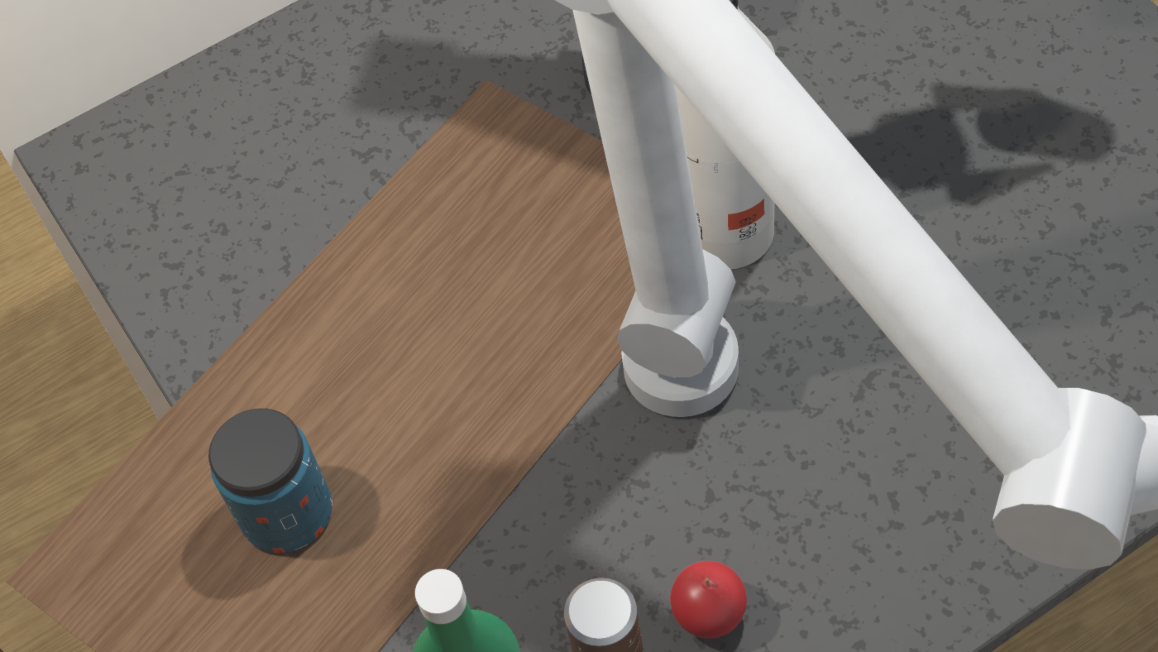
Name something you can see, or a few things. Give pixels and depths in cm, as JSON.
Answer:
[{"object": "jar", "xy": [270, 480], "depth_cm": 136.6}]

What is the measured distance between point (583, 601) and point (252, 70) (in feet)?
2.461

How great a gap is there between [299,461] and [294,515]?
0.055 meters

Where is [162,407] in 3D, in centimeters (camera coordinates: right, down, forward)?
(-51.5, 10.1, 215.6)

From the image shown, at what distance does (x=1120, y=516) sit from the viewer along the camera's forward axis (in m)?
1.023

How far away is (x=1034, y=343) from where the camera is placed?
4.936ft

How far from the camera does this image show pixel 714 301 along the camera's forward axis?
142.0 centimetres

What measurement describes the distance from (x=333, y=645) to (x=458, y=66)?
24.31 inches

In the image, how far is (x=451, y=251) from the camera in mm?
1612

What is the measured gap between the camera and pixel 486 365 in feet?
5.056

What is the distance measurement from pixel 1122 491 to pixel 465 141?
0.829m

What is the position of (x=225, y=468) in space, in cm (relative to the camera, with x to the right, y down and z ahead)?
(-27.9, 11.3, 137.5)

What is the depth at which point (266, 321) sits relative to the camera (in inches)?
62.52

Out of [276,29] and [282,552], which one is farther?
[276,29]

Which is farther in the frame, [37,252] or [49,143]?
[37,252]

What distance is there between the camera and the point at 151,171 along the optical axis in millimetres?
1699

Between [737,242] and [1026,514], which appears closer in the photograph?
[1026,514]

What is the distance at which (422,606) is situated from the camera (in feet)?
3.584
